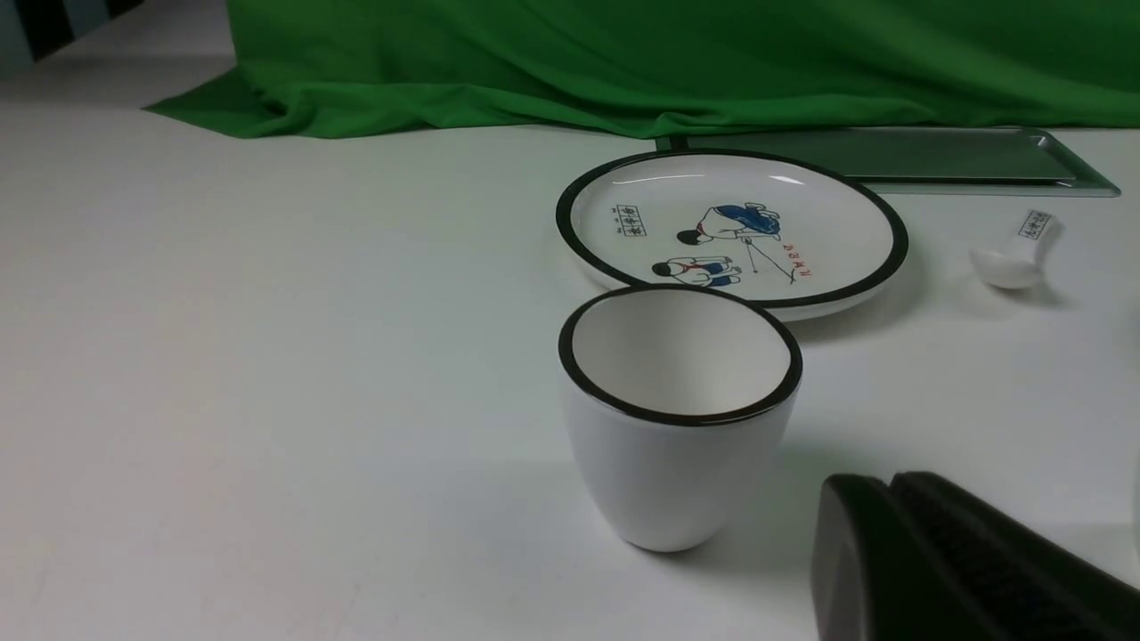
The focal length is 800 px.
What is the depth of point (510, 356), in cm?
38.5
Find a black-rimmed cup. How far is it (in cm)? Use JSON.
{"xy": [682, 363], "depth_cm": 29.5}
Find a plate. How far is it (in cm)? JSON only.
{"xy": [745, 223], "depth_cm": 48.2}
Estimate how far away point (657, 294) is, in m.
0.285
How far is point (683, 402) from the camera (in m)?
0.300
